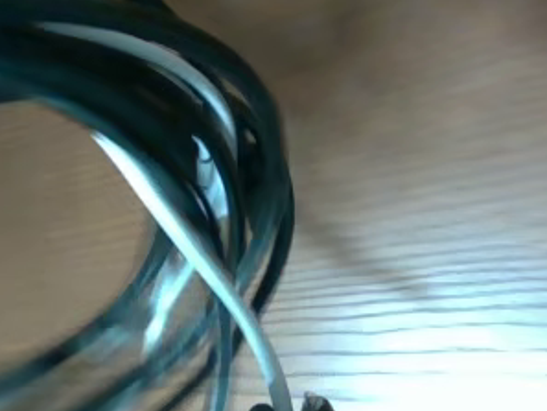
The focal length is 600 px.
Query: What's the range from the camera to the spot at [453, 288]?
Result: 8.4 in
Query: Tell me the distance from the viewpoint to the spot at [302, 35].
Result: 8.8 in
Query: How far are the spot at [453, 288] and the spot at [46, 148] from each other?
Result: 7.6 in
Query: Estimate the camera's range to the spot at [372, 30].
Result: 8.4 in
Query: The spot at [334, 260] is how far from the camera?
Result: 9.1 in
